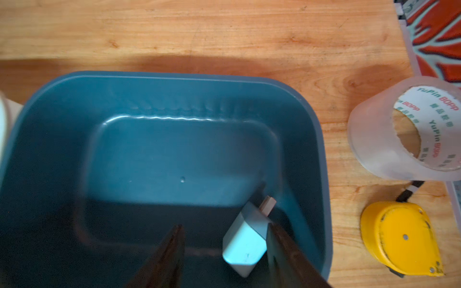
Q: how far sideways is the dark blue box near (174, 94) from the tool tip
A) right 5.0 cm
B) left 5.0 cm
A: B)
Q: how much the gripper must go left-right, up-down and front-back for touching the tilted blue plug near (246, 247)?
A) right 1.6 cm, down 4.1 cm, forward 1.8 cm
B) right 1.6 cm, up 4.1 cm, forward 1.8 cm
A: A)
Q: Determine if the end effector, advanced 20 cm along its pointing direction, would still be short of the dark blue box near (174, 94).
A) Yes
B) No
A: B)
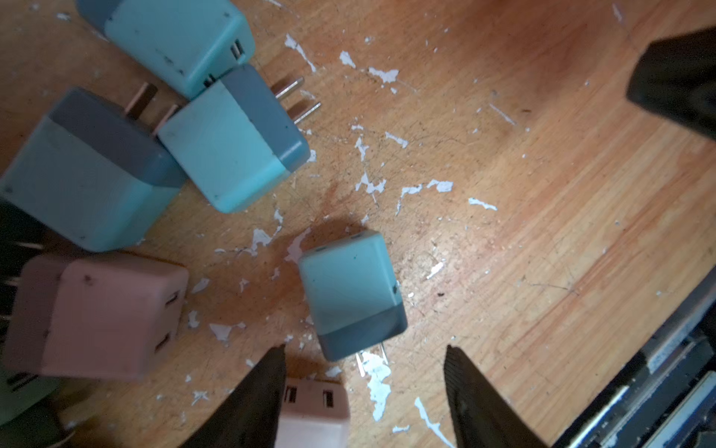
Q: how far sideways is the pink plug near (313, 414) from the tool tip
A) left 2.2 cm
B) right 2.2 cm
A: A)
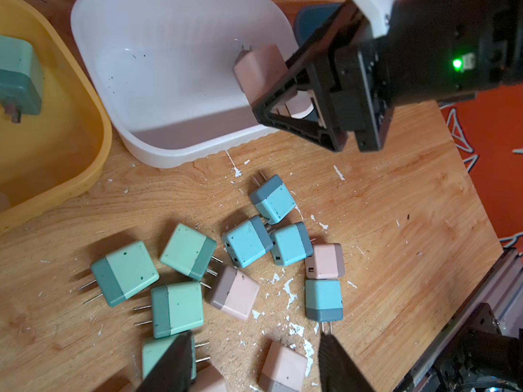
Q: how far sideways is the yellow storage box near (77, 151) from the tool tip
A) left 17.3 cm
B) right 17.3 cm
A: A)
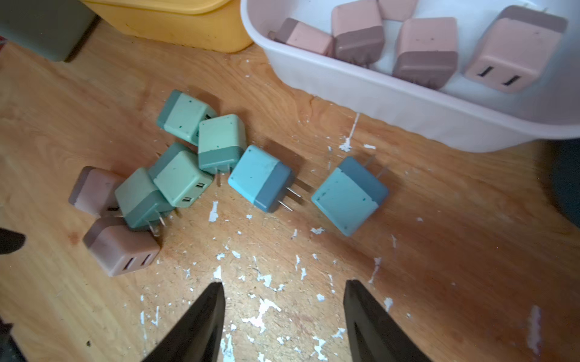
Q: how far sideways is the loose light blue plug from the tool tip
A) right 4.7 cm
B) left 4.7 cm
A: A)
